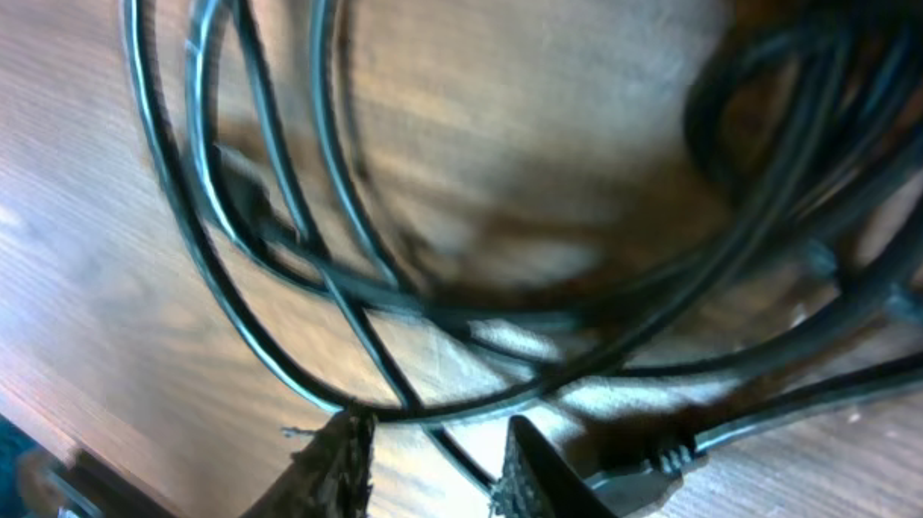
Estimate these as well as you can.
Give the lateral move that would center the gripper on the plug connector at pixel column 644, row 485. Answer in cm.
From here, 4.4 centimeters right.
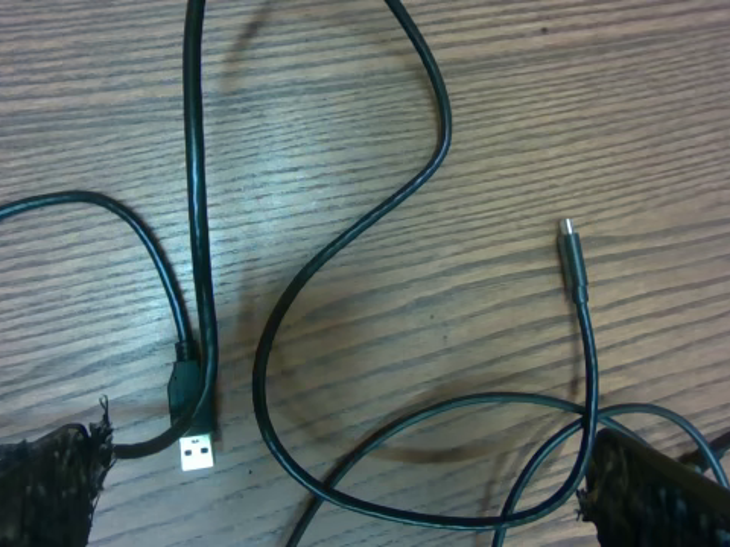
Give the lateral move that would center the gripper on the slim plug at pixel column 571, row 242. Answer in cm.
From here, 9.2 centimeters right.
